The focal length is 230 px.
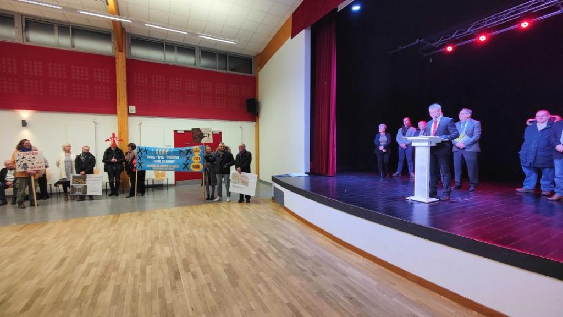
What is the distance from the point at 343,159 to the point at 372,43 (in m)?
3.43

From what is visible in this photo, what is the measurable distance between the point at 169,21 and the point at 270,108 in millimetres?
3675

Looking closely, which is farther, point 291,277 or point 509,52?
point 509,52

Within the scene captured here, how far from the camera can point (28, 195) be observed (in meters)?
5.36

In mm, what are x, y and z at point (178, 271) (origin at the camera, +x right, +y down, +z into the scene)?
(-985, 1080, 2211)

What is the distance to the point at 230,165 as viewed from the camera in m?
5.21

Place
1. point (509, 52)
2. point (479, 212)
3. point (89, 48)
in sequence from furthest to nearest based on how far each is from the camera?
point (89, 48) > point (509, 52) > point (479, 212)

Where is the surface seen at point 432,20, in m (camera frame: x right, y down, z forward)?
(3.41, -3.11, 5.23)

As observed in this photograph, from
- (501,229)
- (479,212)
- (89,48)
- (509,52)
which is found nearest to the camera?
(501,229)

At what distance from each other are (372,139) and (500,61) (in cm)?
334

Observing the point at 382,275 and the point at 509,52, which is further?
the point at 509,52

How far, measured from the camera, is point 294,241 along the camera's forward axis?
2920mm

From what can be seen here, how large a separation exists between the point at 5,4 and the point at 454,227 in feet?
32.3

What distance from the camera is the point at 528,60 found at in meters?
4.45

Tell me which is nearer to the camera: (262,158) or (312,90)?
(312,90)

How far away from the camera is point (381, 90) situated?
6984mm

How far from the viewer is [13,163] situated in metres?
4.68

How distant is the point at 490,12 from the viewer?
4531mm

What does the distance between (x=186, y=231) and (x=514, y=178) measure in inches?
254

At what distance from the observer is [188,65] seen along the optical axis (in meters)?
7.73

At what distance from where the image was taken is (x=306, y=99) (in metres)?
5.52

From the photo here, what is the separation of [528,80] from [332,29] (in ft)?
13.0

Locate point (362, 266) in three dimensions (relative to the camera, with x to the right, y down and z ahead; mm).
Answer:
(798, 1065, 2291)
